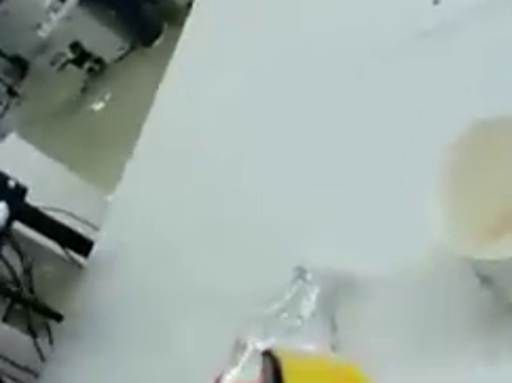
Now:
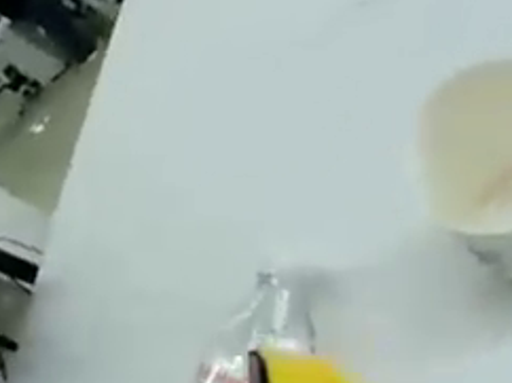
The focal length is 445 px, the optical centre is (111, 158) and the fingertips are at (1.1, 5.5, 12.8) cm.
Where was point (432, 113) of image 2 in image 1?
[452, 154]
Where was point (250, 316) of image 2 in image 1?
[283, 306]
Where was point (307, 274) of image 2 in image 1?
[336, 275]
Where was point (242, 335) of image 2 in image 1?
[273, 321]
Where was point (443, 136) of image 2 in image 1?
[460, 175]
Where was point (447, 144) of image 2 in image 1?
[462, 181]
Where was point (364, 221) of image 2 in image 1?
[392, 236]
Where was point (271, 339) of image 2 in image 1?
[295, 333]
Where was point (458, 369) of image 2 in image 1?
[454, 377]
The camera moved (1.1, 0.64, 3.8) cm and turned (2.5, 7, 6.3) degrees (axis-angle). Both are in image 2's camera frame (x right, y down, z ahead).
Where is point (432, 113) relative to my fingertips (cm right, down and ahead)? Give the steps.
Same point in image 1: (452, 154)
Lens distortion: too large to triangulate
Depth ≈ 13.5 cm
Right of the camera ≈ 12.1 cm
Down from the camera ≈ -1.7 cm
Offset = (right, down, depth) - fingertips = (12.1, -1.7, 13.5) - (1.1, 5.5, 12.8) = (11.0, -7.2, 0.7) cm
Would the fingertips close on that exact spot? no
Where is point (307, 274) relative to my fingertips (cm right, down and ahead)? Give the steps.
Same point in image 1: (336, 275)
Lens distortion: too large to triangulate
Depth ≈ 23.8 cm
Right of the camera ≈ 11.5 cm
Down from the camera ≈ 6.9 cm
Offset = (right, down, depth) - fingertips = (11.5, 6.9, 23.8) - (1.1, 5.5, 12.8) = (10.4, 1.4, 11.0) cm
Would the fingertips close on that exact spot? no
